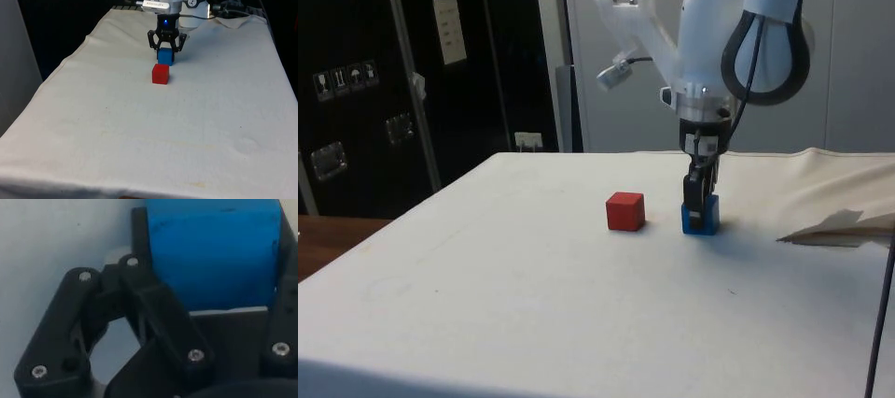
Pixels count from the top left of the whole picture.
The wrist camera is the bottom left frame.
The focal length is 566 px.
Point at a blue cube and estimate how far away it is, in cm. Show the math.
Position in the image: (212, 231)
Opposite edges: (150, 243), (280, 230)
Size in pixels = sqrt((280 - 150)**2 + (243 - 230)**2) = 131 px
True size ~ 4.5 cm
Distance from the camera = focal length * true size / size in pixels = 566 * 4.5 / 131 = 19.4 cm
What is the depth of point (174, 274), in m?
0.204
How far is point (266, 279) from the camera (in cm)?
20.4
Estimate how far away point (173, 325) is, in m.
0.149
